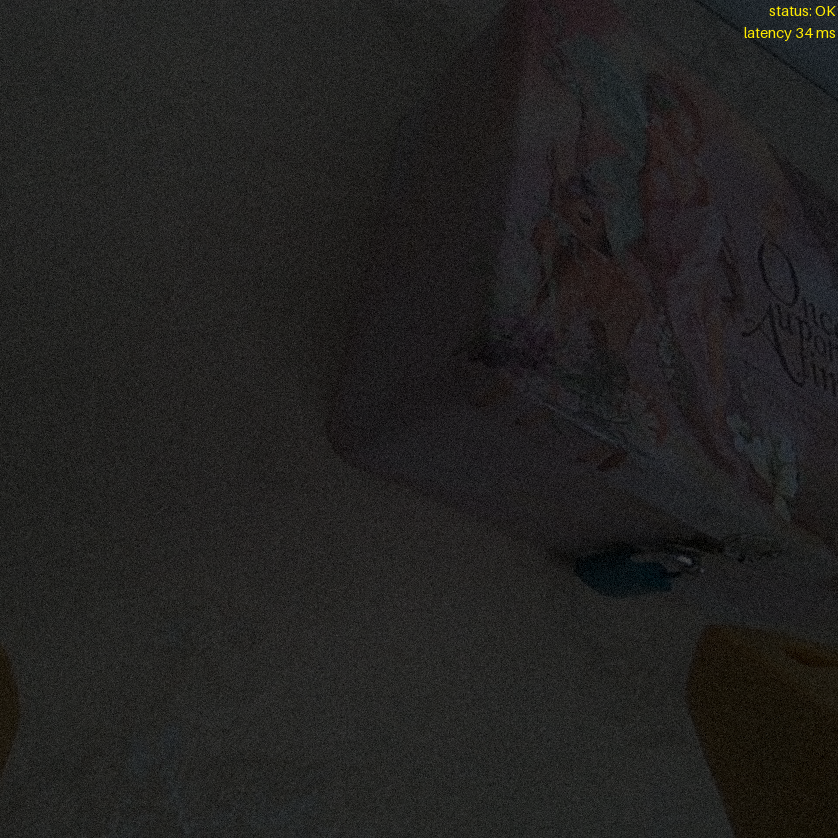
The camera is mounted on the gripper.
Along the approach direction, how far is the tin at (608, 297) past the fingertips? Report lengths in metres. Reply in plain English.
Along the tool axis, the tin at (608, 297) sits beyond the tool tip by 0.125m.

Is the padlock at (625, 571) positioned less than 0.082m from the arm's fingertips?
no

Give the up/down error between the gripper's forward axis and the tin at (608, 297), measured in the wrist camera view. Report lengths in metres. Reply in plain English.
For the arm to point straight at the tin at (608, 297), its up/down shift in the gripper's own frame is 0.017m up.

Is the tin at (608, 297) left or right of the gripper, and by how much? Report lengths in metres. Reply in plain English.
The off-center distance of the tin at (608, 297) from the gripper centerline is 0.074m to the right.

